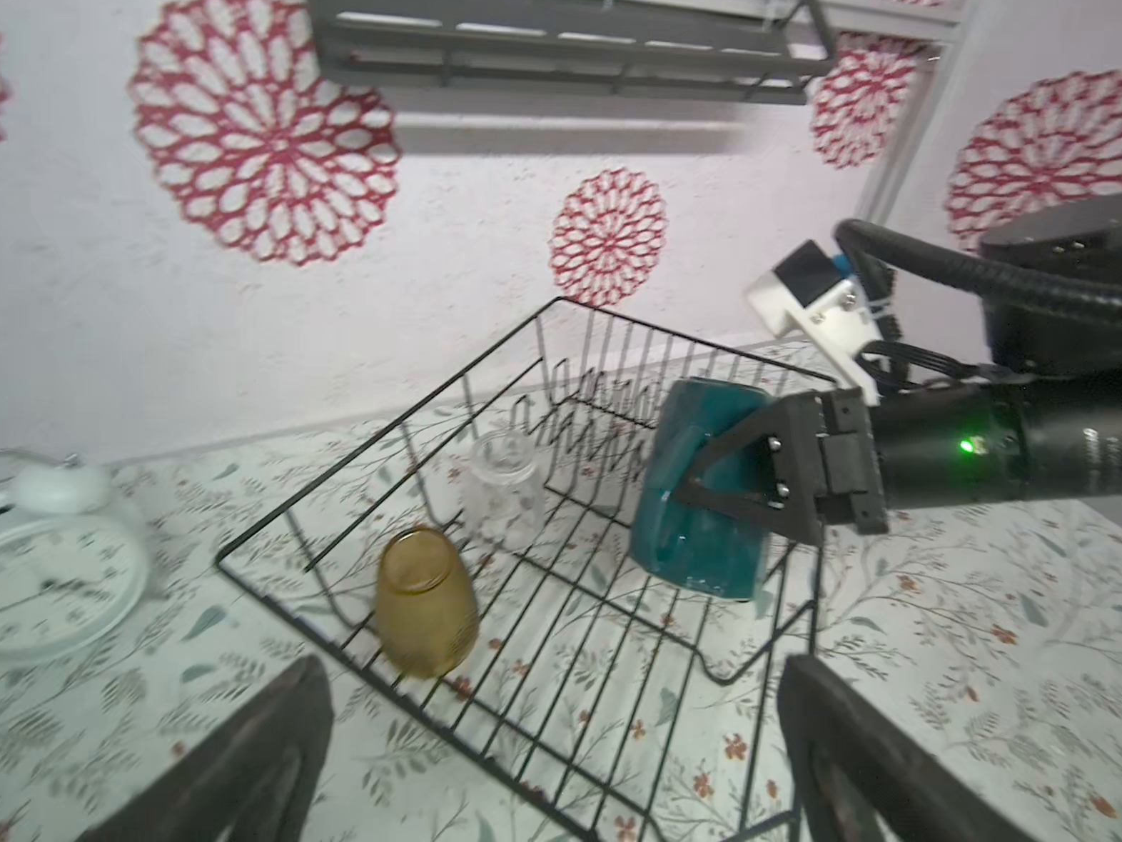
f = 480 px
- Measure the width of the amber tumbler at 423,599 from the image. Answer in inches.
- 2.5 inches.
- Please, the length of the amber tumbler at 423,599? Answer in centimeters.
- 10.0 centimeters.
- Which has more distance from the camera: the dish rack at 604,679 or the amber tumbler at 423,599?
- The dish rack.
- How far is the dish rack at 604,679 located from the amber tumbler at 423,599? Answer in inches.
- 6.0 inches.
